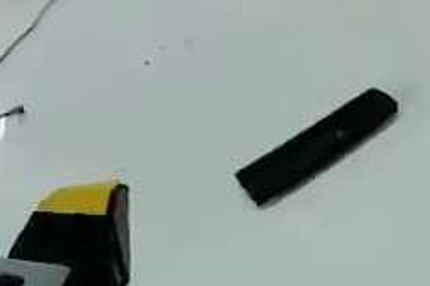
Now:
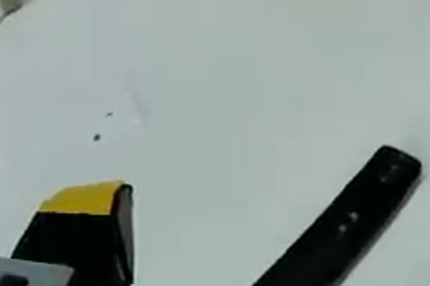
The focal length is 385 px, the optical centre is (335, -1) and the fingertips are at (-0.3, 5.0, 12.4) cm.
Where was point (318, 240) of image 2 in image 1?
[307, 142]
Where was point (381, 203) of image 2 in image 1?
[362, 126]
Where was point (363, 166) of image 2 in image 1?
[351, 99]
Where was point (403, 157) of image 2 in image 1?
[385, 98]
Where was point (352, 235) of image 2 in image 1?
[335, 145]
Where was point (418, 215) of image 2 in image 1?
[389, 142]
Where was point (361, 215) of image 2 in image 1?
[345, 133]
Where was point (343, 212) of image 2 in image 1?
[331, 127]
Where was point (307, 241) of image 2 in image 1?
[297, 142]
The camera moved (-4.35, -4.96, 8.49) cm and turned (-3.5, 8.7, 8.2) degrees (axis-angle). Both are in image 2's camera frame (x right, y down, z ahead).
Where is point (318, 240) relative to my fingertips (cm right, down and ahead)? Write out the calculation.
Same point in image 1: (307, 142)
Lens distortion: too large to triangulate
Estimated depth ≈ 21.4 cm
Right of the camera ≈ -1.1 cm
Down from the camera ≈ 15.5 cm
From the fingertips = (right, down, depth) - fingertips = (-1.1, 15.5, 21.4) - (-0.3, 5.0, 12.4) = (-0.8, 10.5, 9.0) cm
Between the fingers? no
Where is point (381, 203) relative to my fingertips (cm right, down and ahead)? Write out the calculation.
Same point in image 1: (362, 126)
Lens distortion: too large to triangulate
Estimated depth ≈ 23.0 cm
Right of the camera ≈ 3.1 cm
Down from the camera ≈ 13.6 cm
From the fingertips = (right, down, depth) - fingertips = (3.1, 13.6, 23.0) - (-0.3, 5.0, 12.4) = (3.4, 8.6, 10.6) cm
Between the fingers? no
